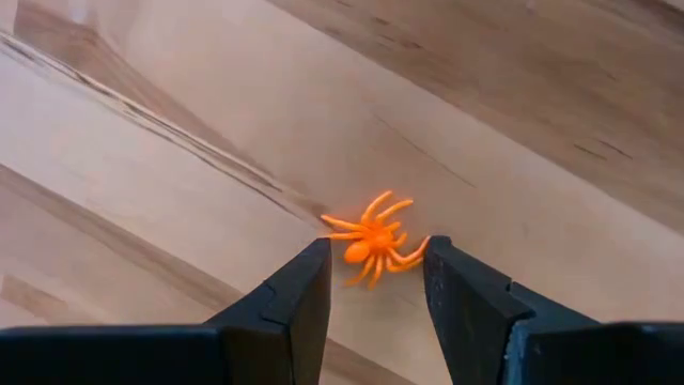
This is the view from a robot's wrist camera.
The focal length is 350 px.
[request] Could you estimate how far the orange spider at [372, 237] is from the camera? Report lengths in centimetres.
[reply] 10.5
[request] Camera-wise, the point at [21, 312] or the wooden table at [160, 160], which is closer?
[reply] wooden table at [160, 160]
[request] How far from the camera would you say the point at [166, 230] is? Report lengths in centimetres.
[reply] 11.4
[request] distance from camera to the point at [535, 270]? Report lengths in centimetres.
[reply] 10.2
